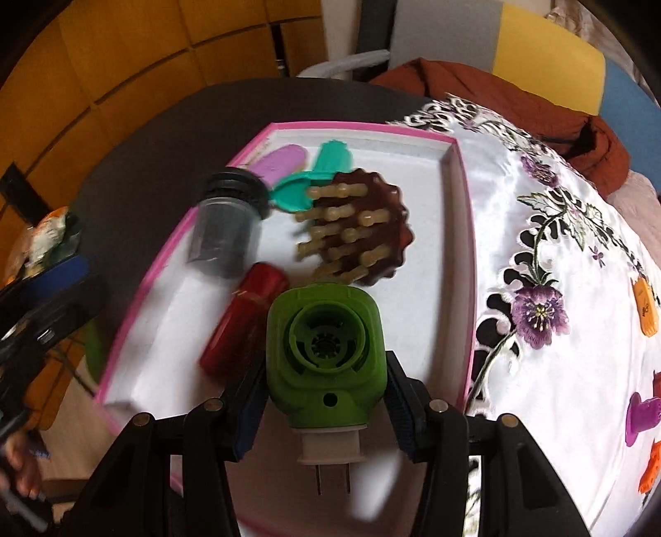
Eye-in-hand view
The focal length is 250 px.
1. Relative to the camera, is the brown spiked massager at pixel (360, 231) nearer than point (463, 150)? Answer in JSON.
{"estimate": true}
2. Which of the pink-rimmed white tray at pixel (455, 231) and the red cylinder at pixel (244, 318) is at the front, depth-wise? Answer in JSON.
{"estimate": "red cylinder"}
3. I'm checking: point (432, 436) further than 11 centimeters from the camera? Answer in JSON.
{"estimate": false}
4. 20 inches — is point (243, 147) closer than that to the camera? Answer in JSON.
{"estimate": true}
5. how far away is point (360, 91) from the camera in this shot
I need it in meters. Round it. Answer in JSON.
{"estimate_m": 0.33}
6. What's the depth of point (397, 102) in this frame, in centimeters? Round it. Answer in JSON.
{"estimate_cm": 29}
